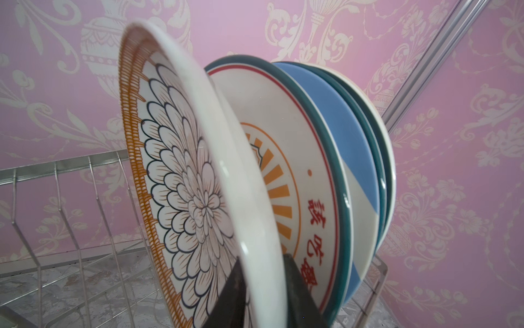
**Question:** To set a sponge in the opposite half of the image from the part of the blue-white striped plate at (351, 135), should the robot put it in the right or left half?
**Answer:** left

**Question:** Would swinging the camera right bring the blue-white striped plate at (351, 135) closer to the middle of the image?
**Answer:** yes

